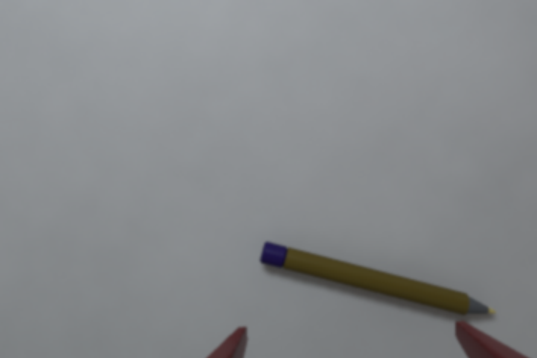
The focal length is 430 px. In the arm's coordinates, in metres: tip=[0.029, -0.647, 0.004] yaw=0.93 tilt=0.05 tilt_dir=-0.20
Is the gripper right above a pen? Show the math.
Pen: pixel (370, 279)
Where the gripper would land: (338, 278)
Error right in the picture ≈ 0.015 m
Error up in the picture ≈ -0.001 m
Picture right, in the arm's axes = (cos(yaw), sin(yaw)) = (cos(0.93), sin(0.93)) = (0.598, 0.802)
Picture up, in the arm's axes = (-sin(yaw), cos(yaw)) = (-0.802, 0.598)
Move = error right × picture right + error up × picture up = 0.015 × (0.598, 0.802) + (-0.001) × (-0.802, 0.598) = (0.010, 0.011) m
Goal = tip + move = (0.029, -0.647) + (0.010, 0.011) = (0.039, -0.636) m
Distance to move = √(0.010² + 0.011²) = 0.015 m
Lined up (within 0.02 m)? 0.015 < 0.02, so yes
